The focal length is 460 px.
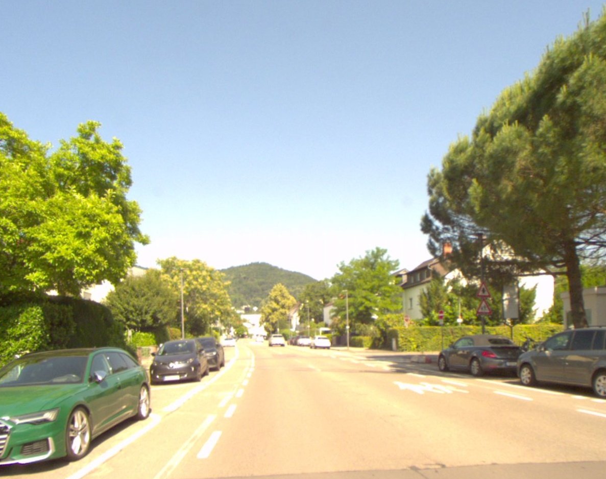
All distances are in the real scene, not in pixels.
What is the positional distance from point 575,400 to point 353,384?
6220 mm

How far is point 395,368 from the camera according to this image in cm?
2146

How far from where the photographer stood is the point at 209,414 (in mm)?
9309

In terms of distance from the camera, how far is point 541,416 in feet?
28.5

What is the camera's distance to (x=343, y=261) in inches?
2056

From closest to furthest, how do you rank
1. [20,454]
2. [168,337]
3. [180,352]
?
[20,454], [180,352], [168,337]

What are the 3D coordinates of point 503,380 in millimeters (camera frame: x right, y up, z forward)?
(6913, -4857, 15671)

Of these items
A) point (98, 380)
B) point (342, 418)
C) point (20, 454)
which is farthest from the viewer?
point (342, 418)

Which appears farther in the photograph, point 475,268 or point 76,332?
point 475,268

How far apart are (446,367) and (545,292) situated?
105ft

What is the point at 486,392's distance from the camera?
1238 cm

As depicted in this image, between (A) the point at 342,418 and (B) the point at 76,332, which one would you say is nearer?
(A) the point at 342,418

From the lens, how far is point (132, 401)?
776 cm

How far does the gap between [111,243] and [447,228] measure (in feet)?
56.2

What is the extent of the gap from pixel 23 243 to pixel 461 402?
45.3 feet

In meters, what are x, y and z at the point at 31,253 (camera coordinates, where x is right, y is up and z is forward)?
(-7.39, -0.40, 12.54)

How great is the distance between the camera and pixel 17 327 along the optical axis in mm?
13219

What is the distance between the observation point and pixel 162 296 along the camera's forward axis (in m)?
31.6

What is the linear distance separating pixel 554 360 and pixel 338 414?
618cm

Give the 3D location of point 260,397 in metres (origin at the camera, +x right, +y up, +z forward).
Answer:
(-1.16, -4.19, 11.81)

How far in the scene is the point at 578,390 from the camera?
1081 centimetres

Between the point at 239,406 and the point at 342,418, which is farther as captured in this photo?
the point at 239,406

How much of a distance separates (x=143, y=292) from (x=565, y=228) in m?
25.3
